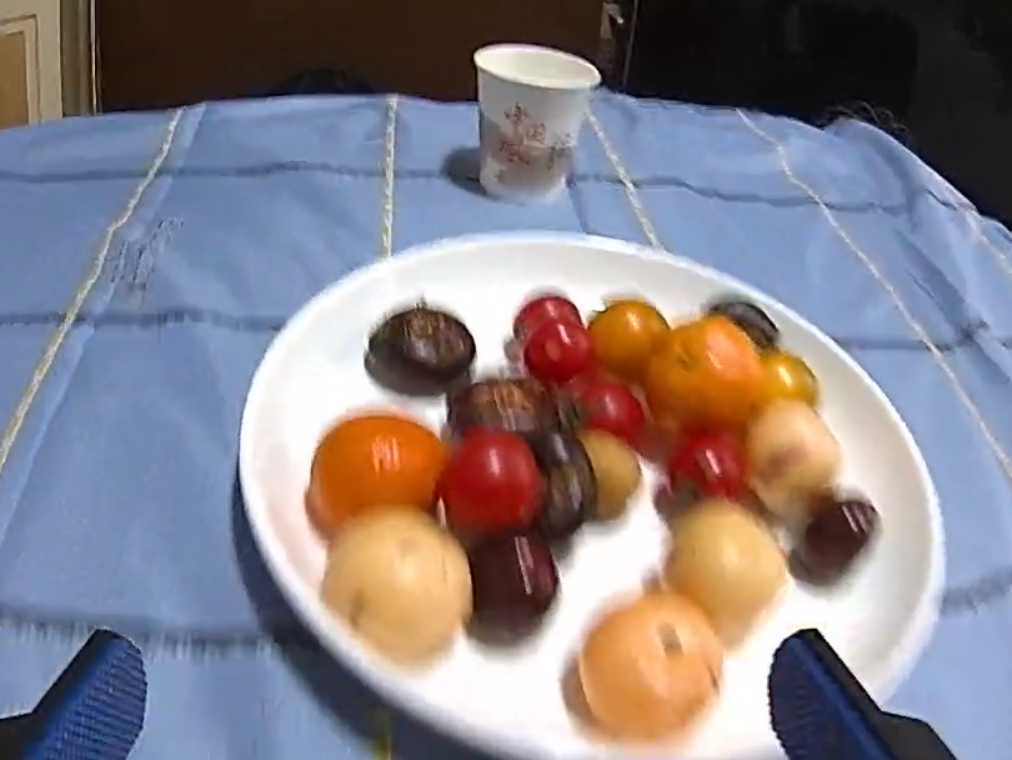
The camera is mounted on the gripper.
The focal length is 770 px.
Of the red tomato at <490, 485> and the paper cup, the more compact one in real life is the red tomato.
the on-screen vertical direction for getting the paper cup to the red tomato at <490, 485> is down
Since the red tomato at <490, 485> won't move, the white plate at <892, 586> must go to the left in the image to meet it.
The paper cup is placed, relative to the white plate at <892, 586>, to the left in this shot.
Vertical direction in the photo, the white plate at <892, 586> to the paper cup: up.
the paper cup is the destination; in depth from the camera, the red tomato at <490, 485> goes farther
